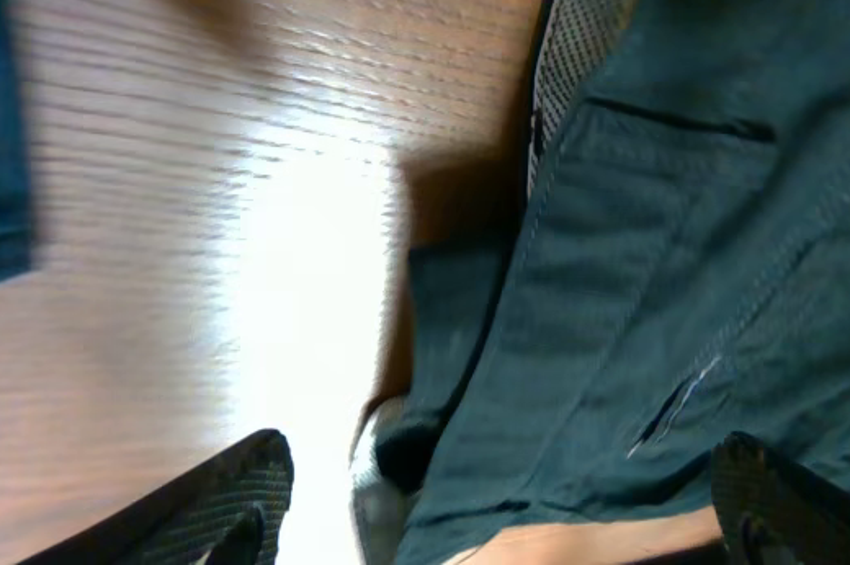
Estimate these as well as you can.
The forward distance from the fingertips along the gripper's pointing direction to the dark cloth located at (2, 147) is 31 mm.
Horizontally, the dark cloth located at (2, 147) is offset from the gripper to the left.
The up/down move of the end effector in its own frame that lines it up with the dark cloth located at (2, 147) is 49 mm up.
